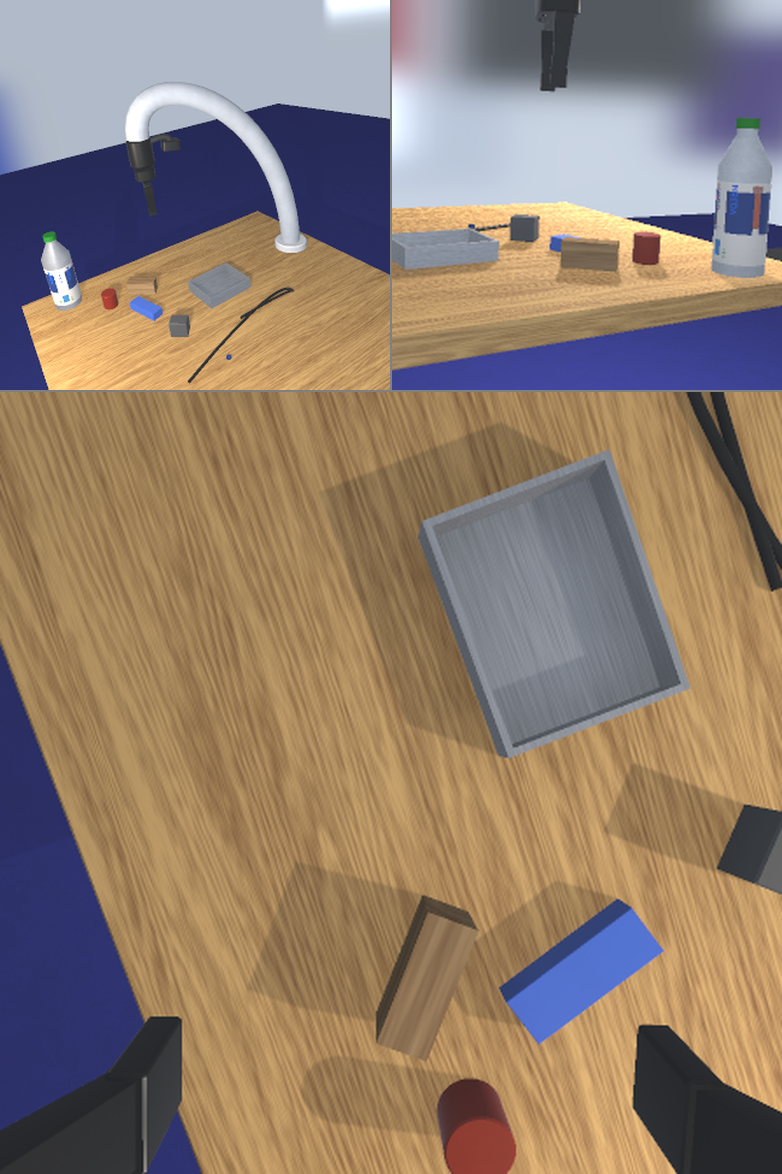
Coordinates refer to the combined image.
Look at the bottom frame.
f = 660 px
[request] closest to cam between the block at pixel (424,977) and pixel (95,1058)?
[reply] the block at pixel (424,977)
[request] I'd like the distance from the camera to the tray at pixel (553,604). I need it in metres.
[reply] about 0.351 metres
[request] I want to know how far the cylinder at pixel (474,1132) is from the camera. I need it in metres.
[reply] about 0.335 metres
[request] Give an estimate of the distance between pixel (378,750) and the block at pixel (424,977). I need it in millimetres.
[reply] about 120 millimetres
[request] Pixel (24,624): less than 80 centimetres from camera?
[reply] yes
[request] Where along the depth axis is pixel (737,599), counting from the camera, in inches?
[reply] about 14.0 inches
